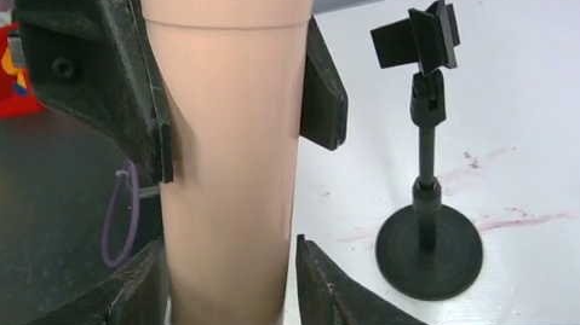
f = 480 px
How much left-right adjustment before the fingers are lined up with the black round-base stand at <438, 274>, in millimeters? Right: 198 mm.
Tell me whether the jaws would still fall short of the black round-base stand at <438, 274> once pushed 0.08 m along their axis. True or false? True.
